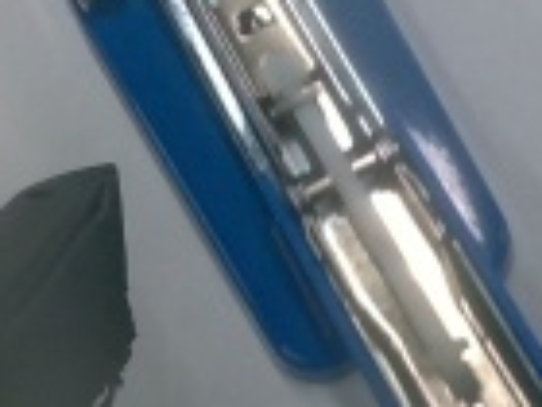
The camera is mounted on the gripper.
1. Depth to the point at <481, 94>, please. I need it in centimetres. Leave out the unit.
16.4
2. From where the camera sits, does the point at <67, 366> lie nearer than the point at <315, 114>? Write 1 for yes and 0 for no.
1
3. What's the range from the camera to the point at <396, 71> (centimetres)? Leave out the unit.
15.4
4. Which of these two is further from the camera: the point at <396, 358>, the point at <9, 164>?
point at <9, 164>
